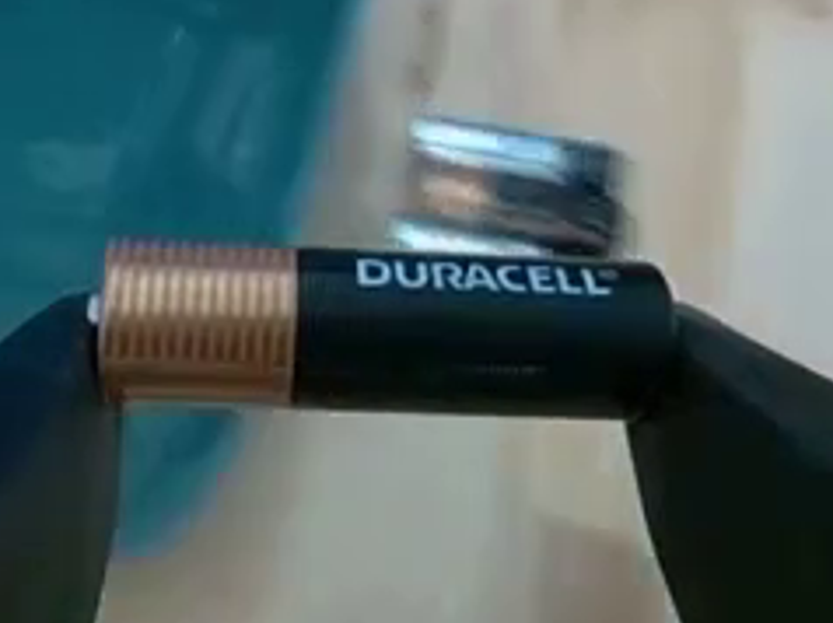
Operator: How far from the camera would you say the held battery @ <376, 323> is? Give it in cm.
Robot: 9.2 cm.
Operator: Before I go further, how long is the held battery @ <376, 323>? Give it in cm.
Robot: 4.8 cm.
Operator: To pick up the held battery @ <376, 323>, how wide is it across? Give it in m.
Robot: 0.013 m.
